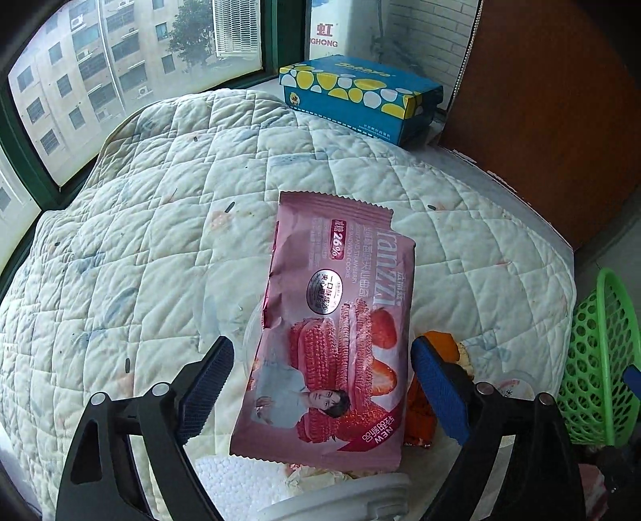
[request] Point (380, 449) is how far from the camera?
[reply] 87 millimeters
[request] I need to know: is point (415, 421) over 190 millimeters from the camera?
[reply] no
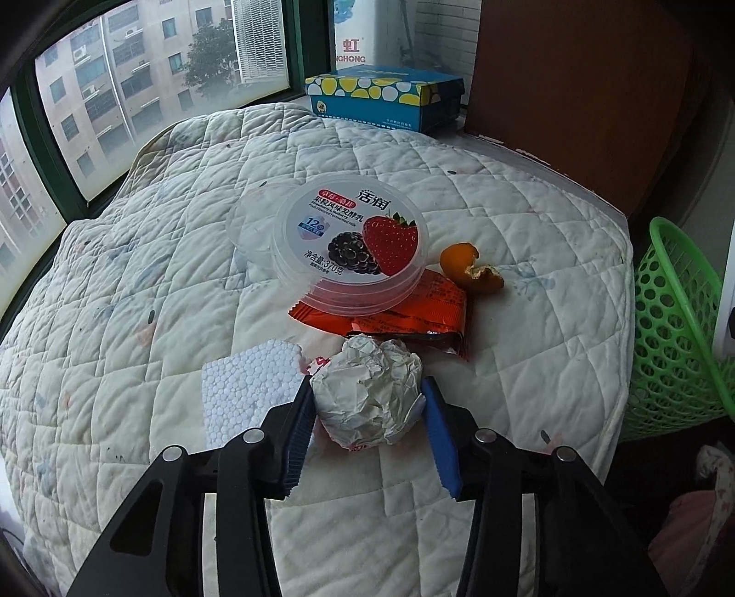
[request] Point (326, 318) is how far from the camera?
[reply] 150 millimeters
[request] I need to know: is point (393, 552) over 80 millimeters from the camera?
[reply] yes
